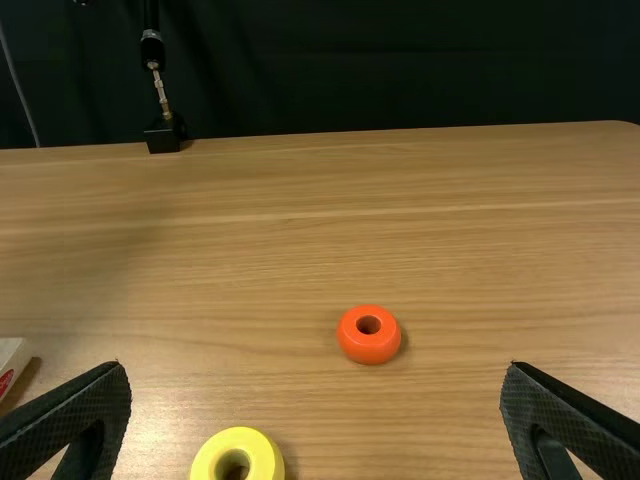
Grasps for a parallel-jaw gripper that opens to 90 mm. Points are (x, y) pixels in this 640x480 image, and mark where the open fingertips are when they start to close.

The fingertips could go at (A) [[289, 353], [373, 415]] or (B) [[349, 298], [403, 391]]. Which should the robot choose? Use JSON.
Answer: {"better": "B", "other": "misses"}

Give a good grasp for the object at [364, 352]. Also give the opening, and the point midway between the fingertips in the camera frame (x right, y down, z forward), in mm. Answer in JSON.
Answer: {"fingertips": [[323, 337], [414, 344]], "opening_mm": 63, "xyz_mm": [39, 70, 274]}

